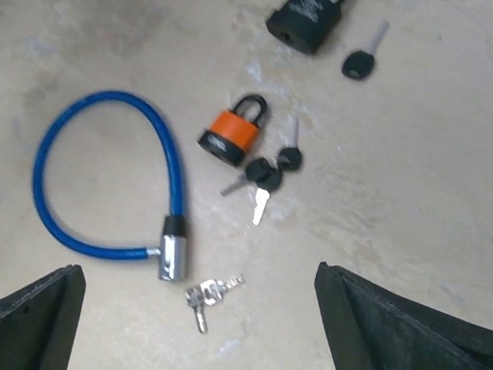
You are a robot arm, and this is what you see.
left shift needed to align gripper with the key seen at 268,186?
Nope.
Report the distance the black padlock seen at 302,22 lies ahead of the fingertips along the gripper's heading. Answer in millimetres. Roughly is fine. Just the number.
303
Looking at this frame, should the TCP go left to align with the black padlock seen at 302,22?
Nope.
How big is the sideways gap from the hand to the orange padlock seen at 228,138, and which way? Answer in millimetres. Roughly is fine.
right by 26
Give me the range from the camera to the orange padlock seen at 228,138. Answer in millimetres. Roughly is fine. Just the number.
392
